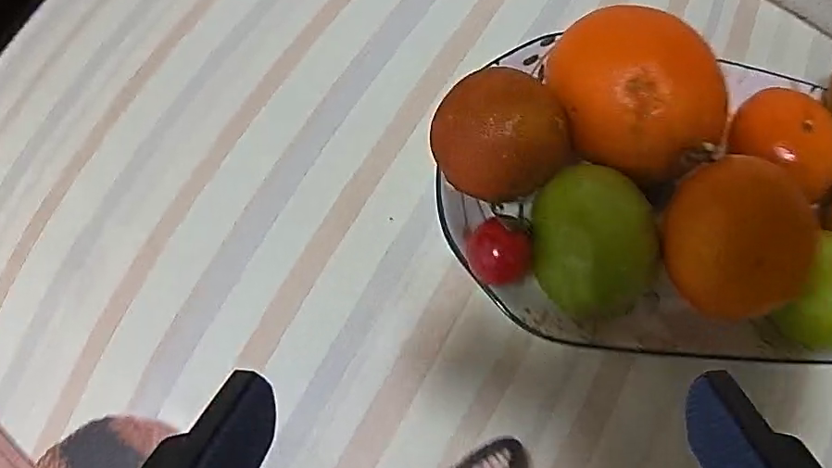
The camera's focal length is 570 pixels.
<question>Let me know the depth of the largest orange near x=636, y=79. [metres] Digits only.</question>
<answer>0.211</answer>
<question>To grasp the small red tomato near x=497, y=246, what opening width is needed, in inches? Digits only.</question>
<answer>1.0</answer>
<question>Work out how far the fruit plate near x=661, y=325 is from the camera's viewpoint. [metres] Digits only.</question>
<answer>0.235</answer>
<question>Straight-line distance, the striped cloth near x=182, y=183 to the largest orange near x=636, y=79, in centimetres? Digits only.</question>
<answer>22.4</answer>
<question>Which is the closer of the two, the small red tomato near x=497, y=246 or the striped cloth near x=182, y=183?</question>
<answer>small red tomato</answer>
